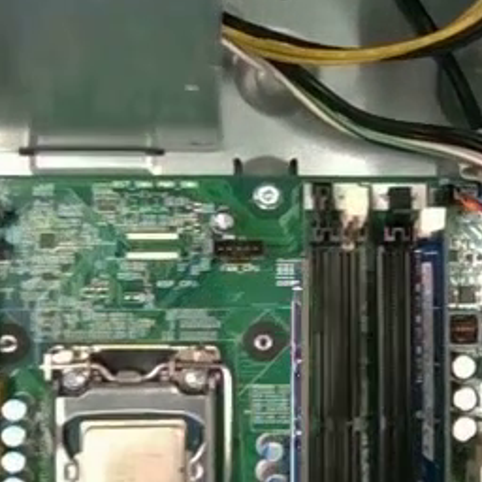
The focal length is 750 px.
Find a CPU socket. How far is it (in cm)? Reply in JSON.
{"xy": [136, 407], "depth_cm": 21.5}
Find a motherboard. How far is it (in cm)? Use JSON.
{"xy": [16, 407], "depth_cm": 21.2}
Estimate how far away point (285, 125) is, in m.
0.235
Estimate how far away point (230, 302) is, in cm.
22.3
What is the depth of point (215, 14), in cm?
11.3
